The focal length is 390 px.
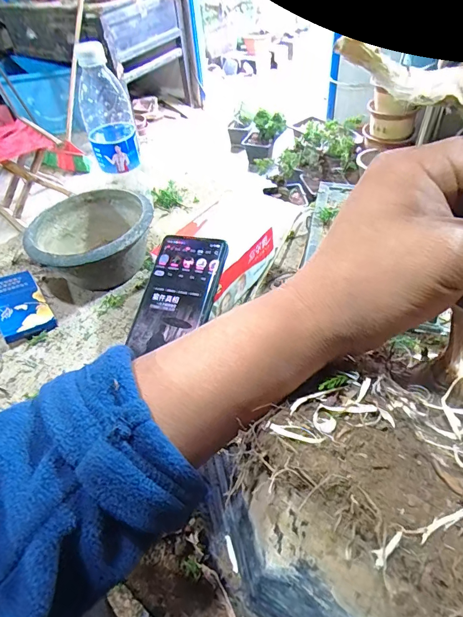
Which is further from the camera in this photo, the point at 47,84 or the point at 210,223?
the point at 47,84

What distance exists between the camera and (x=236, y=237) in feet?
1.466

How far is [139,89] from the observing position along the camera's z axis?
6.750ft

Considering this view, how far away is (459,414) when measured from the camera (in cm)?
18.2

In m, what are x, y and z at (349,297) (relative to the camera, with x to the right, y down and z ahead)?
(0.052, -0.005, 0.169)

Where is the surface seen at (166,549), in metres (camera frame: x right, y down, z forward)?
(-0.049, 0.181, 0.290)

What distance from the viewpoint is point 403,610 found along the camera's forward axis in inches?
4.79

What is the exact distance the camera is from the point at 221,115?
2.214 meters

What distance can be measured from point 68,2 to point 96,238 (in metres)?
1.713

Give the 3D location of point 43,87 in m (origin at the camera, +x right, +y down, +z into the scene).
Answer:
(-0.891, -1.043, 1.825)

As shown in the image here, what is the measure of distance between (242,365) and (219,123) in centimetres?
231.0

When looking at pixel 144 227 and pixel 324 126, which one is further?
pixel 324 126

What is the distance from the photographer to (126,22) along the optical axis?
1.635 m

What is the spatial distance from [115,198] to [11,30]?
1718 mm

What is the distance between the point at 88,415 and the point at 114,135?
17.09 inches

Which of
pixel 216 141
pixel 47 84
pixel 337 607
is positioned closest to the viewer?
pixel 337 607

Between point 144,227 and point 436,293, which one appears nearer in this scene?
point 436,293

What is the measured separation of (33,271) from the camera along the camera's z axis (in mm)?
513

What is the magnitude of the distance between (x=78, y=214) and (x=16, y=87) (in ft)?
5.396

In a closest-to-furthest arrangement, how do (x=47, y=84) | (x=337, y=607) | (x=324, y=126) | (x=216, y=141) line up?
(x=337, y=607) < (x=324, y=126) < (x=47, y=84) < (x=216, y=141)

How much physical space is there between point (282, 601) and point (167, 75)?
231.5cm

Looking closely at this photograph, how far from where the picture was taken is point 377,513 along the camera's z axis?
0.443 ft

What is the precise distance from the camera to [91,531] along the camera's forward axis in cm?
16.1
